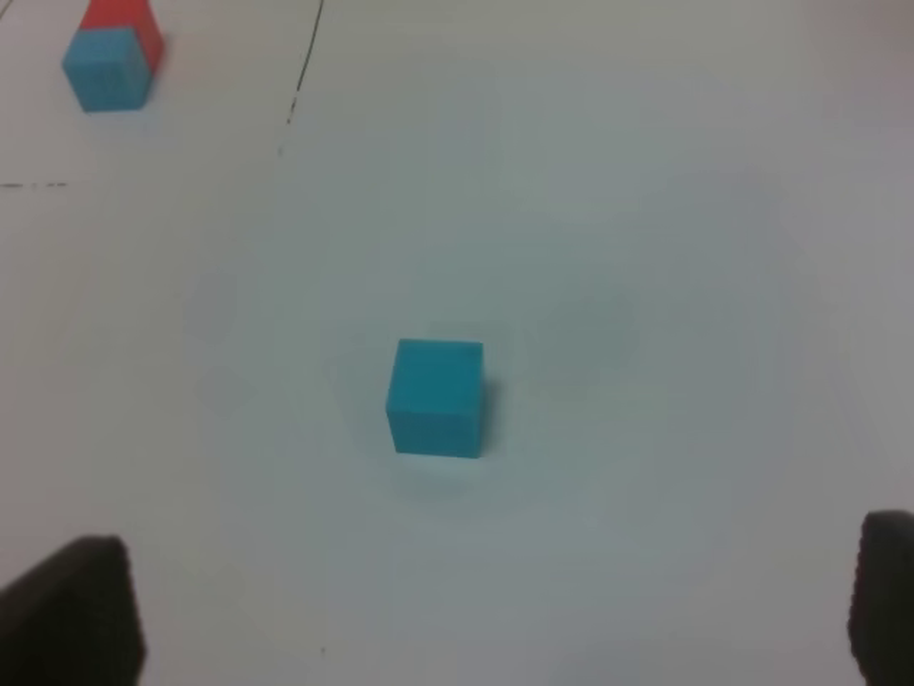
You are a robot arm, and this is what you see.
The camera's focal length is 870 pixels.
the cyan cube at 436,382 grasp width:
4 centimeters
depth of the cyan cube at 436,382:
39 centimeters
